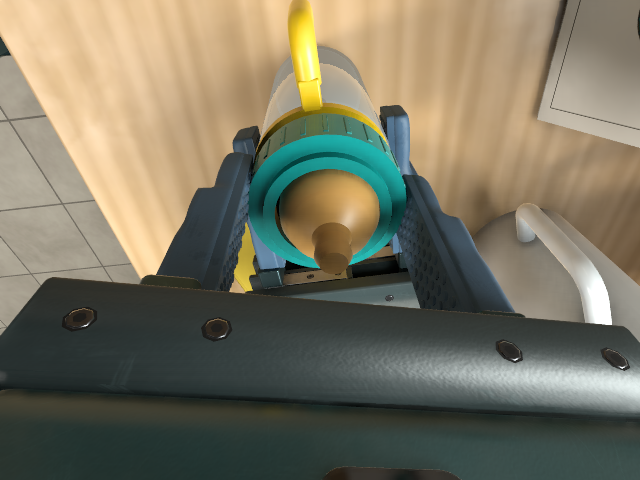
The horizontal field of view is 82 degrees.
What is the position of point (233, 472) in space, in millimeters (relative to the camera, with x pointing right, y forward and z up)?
(-10, 43, -27)

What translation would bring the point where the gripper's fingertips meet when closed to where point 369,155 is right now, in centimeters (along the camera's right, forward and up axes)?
(1.4, -2.6, 0.6)

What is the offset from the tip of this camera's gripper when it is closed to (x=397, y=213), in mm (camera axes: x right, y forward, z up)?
(27, -11, -12)

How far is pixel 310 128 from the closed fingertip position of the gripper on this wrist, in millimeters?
31

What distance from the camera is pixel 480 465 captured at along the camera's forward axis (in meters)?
0.048

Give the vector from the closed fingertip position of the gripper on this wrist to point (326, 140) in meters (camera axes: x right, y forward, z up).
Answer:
(0.000, -0.030, 0.010)

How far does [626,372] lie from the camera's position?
6.5 cm

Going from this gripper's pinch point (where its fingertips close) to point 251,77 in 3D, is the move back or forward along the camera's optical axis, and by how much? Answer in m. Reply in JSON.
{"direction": "forward", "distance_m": 0.088}

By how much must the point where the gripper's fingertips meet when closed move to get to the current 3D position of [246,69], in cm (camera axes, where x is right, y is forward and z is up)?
(-4.9, 8.4, 8.7)

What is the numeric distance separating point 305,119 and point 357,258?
0.059 metres

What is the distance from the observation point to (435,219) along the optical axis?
121mm

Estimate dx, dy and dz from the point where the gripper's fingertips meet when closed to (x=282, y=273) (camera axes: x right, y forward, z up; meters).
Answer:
(-0.024, 0.061, -0.041)

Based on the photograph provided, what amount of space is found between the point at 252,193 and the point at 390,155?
51 millimetres

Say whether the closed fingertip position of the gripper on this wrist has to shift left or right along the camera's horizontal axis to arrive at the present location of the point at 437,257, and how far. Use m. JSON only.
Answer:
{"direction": "right", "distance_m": 0.032}

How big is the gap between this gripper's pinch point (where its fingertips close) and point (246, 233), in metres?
0.137

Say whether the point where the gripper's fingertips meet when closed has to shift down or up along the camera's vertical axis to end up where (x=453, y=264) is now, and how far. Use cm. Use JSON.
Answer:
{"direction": "down", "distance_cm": 2.9}

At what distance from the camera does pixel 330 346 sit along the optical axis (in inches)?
2.36

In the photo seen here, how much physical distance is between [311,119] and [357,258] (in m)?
0.058

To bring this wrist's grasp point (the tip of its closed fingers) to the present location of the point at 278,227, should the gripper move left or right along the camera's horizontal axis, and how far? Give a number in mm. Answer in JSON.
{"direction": "left", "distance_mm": 18}

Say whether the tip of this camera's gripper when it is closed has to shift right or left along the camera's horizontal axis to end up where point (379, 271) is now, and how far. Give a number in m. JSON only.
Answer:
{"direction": "right", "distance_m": 0.033}
